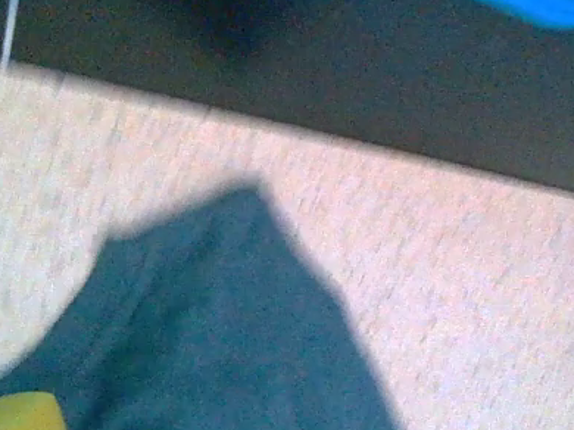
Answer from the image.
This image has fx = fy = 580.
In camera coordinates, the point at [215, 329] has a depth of 28.4 centimetres.
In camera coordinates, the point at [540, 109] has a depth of 33.9 centimetres.
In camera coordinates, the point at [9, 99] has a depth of 27.7 centimetres.
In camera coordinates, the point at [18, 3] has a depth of 24.4 centimetres.
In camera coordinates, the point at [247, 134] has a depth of 33.4 centimetres.
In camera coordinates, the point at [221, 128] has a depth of 32.7 centimetres.
